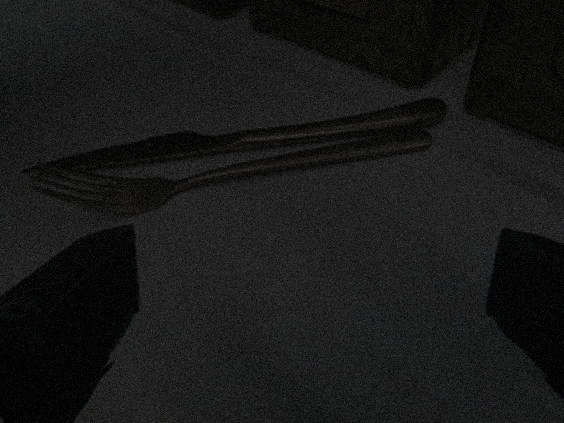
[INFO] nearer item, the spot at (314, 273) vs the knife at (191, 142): The spot at (314, 273)
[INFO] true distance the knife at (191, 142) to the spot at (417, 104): 0.122 meters
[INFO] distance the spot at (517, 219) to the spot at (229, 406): 0.131 meters
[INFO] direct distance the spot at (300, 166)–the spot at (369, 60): 0.088 meters
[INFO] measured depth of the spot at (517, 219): 0.156 meters
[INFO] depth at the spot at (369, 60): 0.227 meters
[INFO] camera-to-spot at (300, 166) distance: 0.190 meters
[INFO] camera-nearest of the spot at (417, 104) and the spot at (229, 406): The spot at (229, 406)
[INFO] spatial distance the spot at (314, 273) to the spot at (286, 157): 0.066 meters
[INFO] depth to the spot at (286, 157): 0.191 meters
